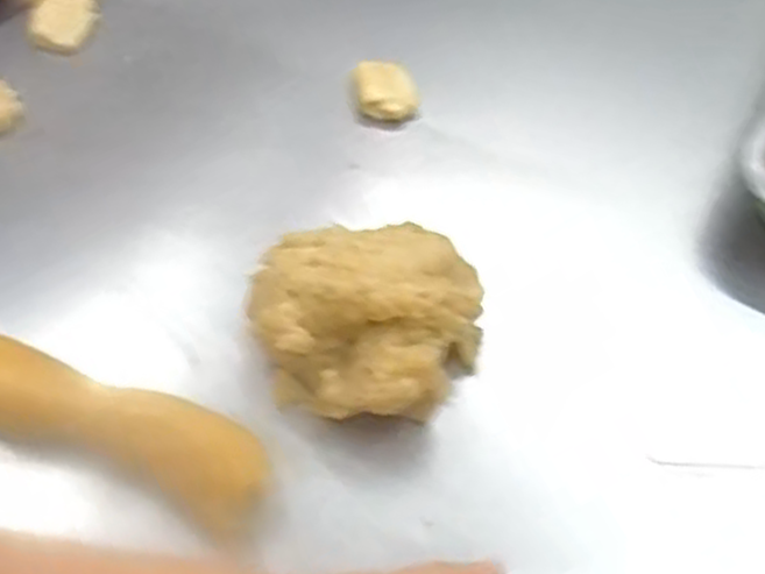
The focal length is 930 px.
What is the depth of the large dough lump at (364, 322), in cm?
46.6
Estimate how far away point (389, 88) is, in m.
0.58
